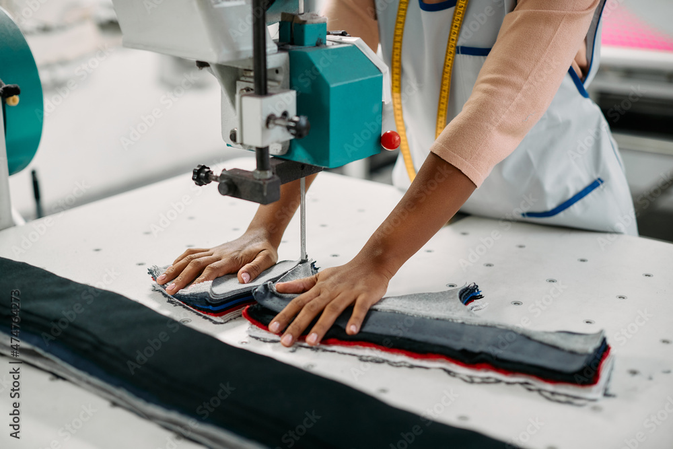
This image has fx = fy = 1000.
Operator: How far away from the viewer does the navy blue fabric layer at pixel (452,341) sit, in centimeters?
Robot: It's 120.5 centimeters away.
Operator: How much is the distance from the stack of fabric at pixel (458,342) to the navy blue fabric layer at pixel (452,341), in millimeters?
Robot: Estimated: 8 millimeters.
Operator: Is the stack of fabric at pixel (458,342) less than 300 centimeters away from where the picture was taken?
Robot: Yes
